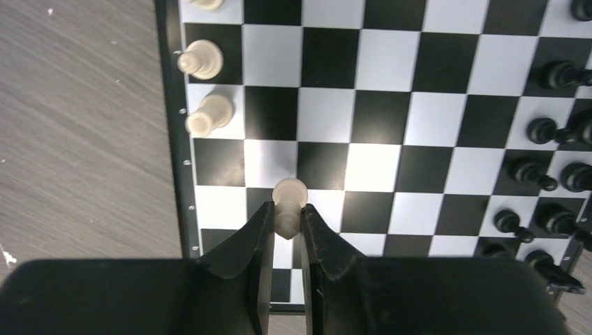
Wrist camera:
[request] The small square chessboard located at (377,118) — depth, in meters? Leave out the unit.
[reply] 0.177
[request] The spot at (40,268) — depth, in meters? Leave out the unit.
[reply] 0.033
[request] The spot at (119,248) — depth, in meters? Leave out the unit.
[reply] 0.229
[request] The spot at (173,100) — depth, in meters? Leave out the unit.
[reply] 0.174
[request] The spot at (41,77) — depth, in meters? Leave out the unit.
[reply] 0.184
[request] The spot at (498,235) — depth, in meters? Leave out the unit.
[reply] 0.206
